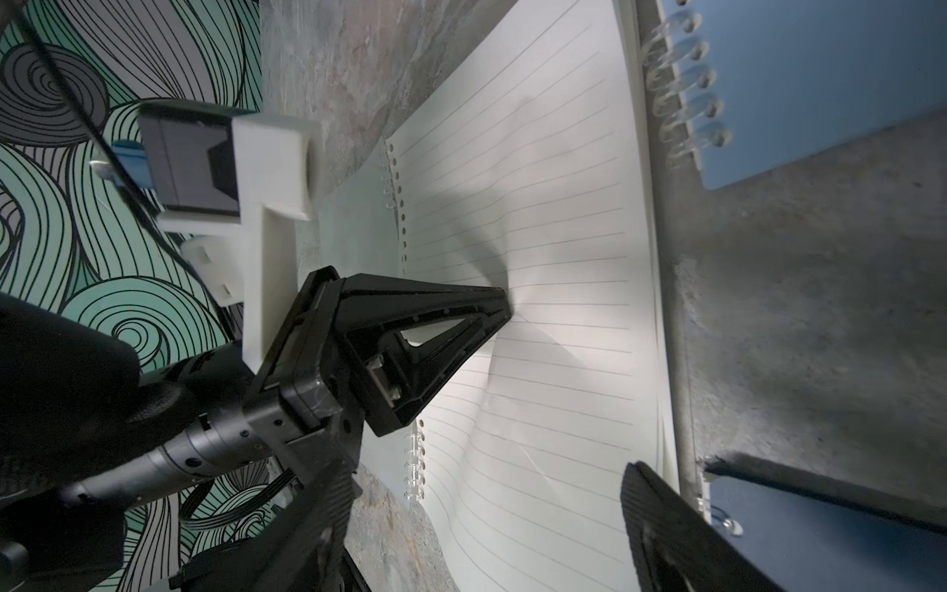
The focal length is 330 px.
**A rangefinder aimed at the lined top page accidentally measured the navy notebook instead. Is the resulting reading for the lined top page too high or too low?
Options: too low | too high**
too low

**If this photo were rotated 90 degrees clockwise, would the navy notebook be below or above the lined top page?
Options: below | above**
below

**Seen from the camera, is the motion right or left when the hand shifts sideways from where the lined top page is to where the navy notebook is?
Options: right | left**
right

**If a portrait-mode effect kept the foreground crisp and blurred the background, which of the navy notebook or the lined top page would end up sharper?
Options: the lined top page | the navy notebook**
the navy notebook

